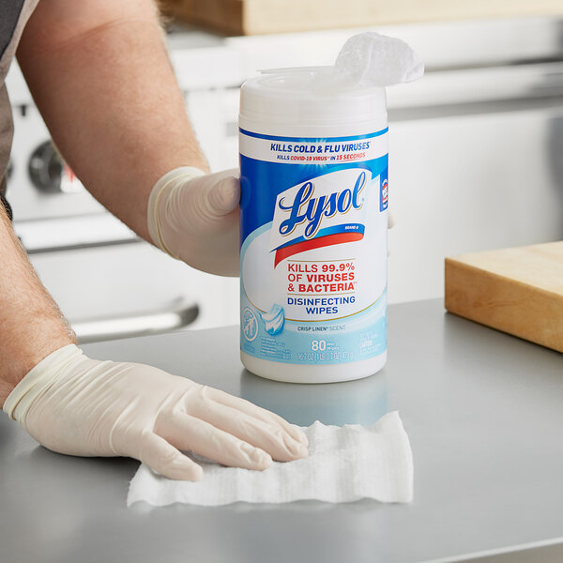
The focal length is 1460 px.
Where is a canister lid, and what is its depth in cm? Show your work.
Position in the image: (308, 98)
Endpoints: (240, 97), (385, 102)
Size in pixels = √((385 - 240)² + (102 - 97)²) = 145 px
Physical size ≈ 9.1 cm
Depth = focal length · physical size / size in pixels = 1460 · 9.1 / 145 = 91.6 cm
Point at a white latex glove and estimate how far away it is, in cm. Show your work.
Position in the image: (197, 219)
Endpoints: (174, 170), (225, 275)
Size in pixels = √((225 - 174)² + (275 - 170)²) = 117 px
Physical size ≈ 8.9 cm
Depth = focal length · physical size / size in pixels = 1460 · 8.9 / 117 = 111.1 cm
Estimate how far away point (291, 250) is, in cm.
94.4
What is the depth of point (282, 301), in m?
0.953
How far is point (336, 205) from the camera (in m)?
0.930
